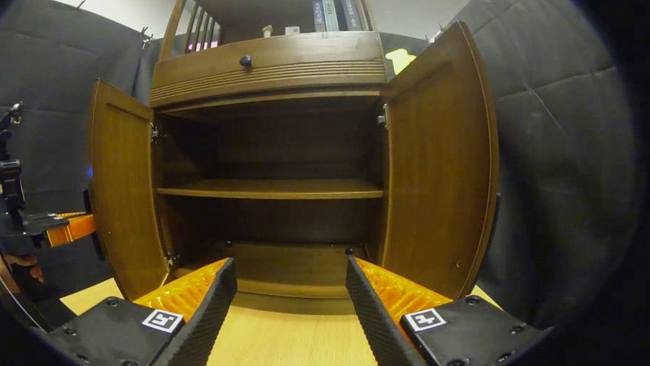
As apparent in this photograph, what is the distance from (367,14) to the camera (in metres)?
0.422

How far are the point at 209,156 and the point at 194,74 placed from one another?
388 millimetres

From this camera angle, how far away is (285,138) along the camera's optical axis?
78.6cm

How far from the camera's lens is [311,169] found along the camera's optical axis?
805 mm

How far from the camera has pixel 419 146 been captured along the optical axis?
0.981 ft

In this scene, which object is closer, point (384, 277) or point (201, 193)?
point (384, 277)

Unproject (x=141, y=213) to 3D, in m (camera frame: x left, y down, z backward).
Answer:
(0.407, 0.090, -0.397)

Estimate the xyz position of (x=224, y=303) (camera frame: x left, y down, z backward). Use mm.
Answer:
(55, 83, -111)

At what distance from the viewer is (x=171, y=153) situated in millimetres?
527

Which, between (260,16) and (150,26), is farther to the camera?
(150,26)

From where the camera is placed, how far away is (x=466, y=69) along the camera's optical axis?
0.502ft

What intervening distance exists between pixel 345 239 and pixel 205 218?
21.02 inches

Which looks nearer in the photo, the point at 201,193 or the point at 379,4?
the point at 201,193

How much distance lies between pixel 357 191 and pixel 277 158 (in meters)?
0.424

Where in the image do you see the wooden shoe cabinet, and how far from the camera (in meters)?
(268, 72), 0.414 meters

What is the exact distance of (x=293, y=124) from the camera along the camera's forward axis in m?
0.776

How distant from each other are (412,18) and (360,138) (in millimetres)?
1335

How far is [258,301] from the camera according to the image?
0.570 meters
